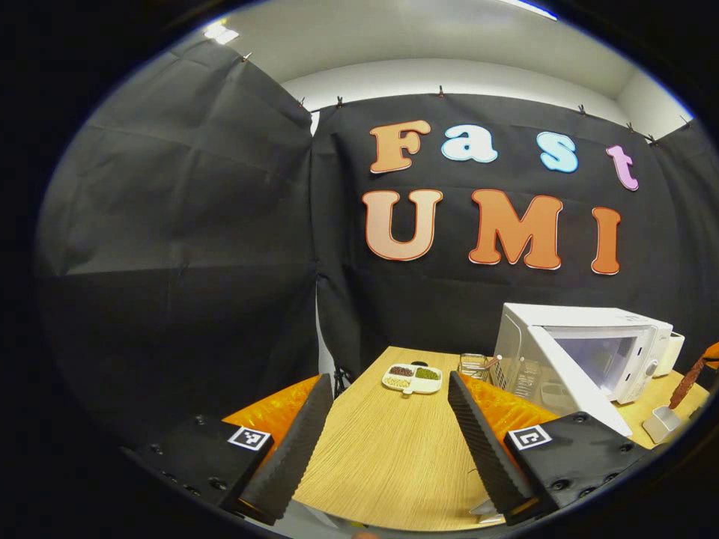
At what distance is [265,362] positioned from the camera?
2.532 feet

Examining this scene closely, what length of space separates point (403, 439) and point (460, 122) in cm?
128.5

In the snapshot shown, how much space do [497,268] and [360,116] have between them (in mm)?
1063

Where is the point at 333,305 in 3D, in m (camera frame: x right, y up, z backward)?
(-0.124, -0.193, -1.111)

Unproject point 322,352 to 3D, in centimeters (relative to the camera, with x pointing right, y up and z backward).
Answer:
(-19.6, -47.2, -114.0)

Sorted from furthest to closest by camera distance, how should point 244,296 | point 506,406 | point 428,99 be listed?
point 428,99
point 244,296
point 506,406

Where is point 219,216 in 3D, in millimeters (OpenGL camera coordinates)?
(-424, 177, -616)

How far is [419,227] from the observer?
898mm

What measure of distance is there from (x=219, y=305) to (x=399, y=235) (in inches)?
28.03

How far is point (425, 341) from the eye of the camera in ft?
3.057

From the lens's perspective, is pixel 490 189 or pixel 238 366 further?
pixel 490 189

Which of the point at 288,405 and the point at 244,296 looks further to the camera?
the point at 244,296

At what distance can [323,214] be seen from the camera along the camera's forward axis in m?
1.086

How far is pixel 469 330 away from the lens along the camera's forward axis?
0.832 m

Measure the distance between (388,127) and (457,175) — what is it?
44.9 centimetres

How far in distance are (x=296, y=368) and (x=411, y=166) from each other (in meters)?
1.096

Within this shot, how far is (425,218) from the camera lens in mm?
885

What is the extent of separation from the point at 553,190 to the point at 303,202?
1.081m

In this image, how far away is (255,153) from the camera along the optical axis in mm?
745

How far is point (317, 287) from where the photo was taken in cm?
110.6

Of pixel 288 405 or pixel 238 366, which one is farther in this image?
pixel 238 366

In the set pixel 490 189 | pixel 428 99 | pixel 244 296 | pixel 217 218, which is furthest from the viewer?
pixel 428 99

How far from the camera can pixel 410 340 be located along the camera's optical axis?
0.970 meters
